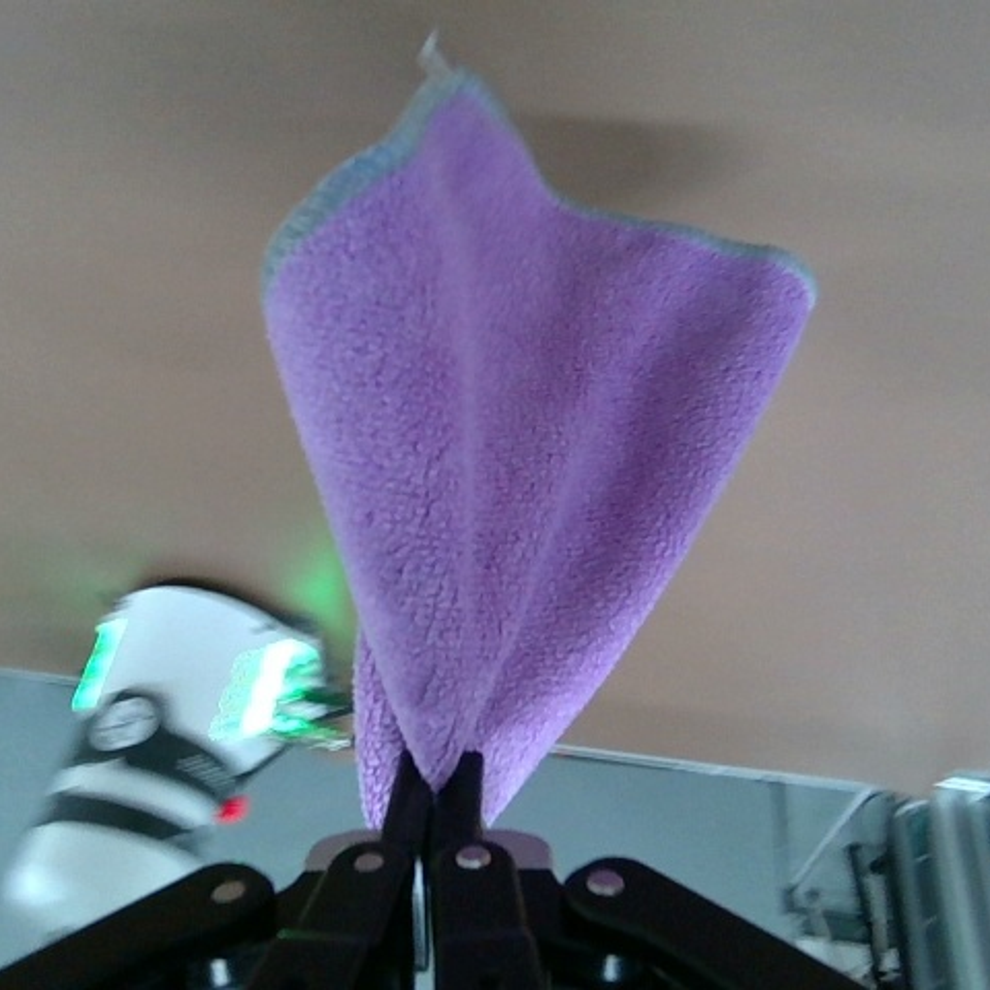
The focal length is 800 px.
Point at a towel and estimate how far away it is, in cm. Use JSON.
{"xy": [529, 376], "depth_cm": 21.1}
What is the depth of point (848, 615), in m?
0.53
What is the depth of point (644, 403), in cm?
22.3
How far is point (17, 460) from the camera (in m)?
0.54
